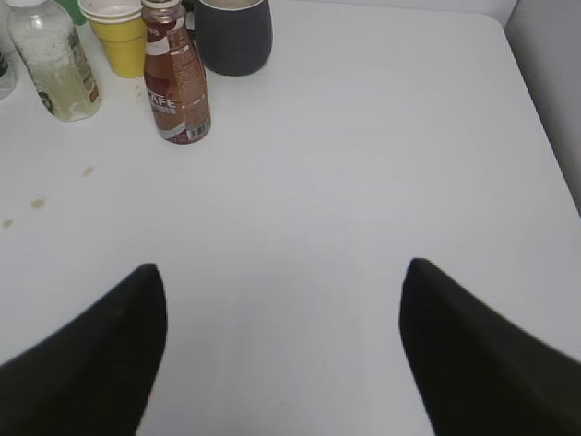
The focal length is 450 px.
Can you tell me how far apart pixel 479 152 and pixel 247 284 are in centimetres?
27.7

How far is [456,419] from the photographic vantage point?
0.092m

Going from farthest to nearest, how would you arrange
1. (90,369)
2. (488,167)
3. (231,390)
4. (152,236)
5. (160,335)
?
(488,167) > (152,236) > (231,390) > (160,335) > (90,369)

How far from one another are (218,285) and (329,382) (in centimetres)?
11.5

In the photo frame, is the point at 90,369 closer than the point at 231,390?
Yes

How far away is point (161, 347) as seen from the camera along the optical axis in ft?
0.388

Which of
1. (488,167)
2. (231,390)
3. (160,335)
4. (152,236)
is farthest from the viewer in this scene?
(488,167)

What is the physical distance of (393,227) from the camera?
1.346ft

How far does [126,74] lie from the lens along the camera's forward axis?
51.3 cm

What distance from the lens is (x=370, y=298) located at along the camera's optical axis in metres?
0.370

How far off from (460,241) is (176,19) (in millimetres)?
305

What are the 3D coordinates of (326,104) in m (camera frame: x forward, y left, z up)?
(0.503, -0.041, 0.127)

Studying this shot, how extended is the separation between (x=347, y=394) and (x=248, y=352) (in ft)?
0.252

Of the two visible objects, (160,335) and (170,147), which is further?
(170,147)

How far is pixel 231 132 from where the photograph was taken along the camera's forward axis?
473mm

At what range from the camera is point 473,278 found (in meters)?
0.384

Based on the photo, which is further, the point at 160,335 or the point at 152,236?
the point at 152,236

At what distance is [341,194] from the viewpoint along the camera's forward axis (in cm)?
43.0

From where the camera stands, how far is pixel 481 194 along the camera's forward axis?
0.436 metres

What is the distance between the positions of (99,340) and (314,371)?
0.895 feet

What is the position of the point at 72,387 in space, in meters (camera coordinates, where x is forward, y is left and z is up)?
(0.072, 0.034, -0.026)

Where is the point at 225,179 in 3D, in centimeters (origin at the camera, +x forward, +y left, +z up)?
(43.5, 6.3, 3.7)

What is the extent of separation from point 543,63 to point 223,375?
518 mm
